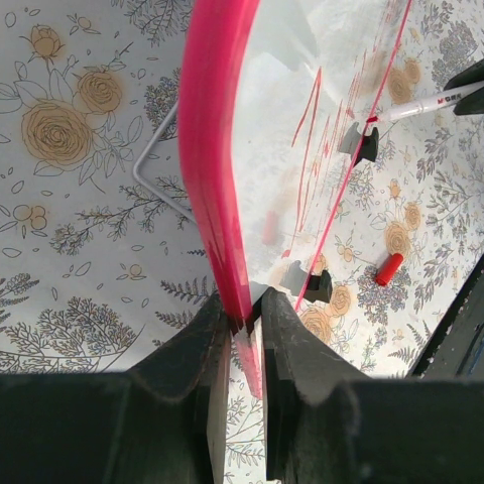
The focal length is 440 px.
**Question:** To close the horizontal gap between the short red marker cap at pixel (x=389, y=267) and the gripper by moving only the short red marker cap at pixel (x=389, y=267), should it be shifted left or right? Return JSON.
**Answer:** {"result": "left"}

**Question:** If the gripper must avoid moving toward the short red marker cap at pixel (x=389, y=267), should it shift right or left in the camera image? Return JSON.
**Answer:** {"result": "left"}

